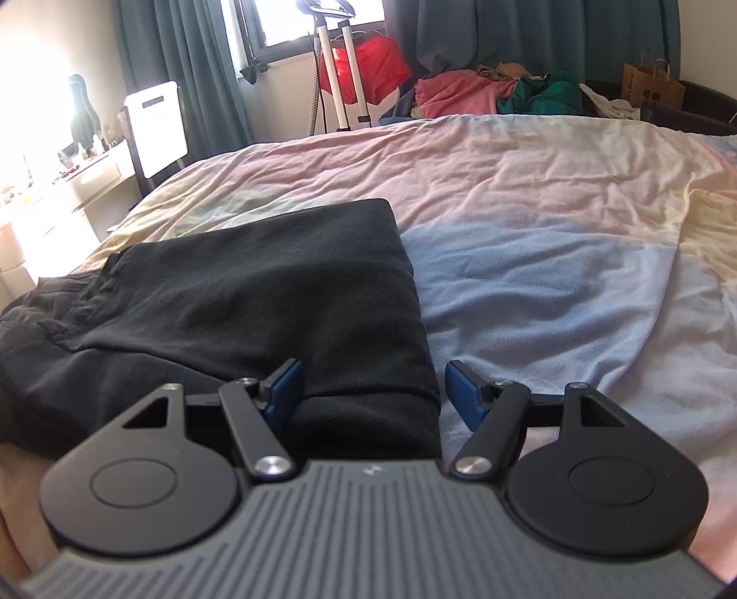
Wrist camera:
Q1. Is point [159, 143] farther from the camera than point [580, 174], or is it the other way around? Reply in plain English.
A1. My answer is point [159, 143].

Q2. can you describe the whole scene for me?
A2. it's a bedroom seen from just behind a dark gripper, with a bed filling most of the view and some black fabric lying in front. at the back there's a window with dark curtains, a pale upright stand and a pile of colorful clothes. a white surface with small items on it is off to the left.

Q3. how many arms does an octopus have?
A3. eight

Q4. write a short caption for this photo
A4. a robot gripper reaches toward a piece of black fabric on a bed.

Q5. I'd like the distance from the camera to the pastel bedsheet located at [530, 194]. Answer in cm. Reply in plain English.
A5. Around 35.5 cm.

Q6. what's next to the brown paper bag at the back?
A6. a heap of rumpled clothes is next to it.

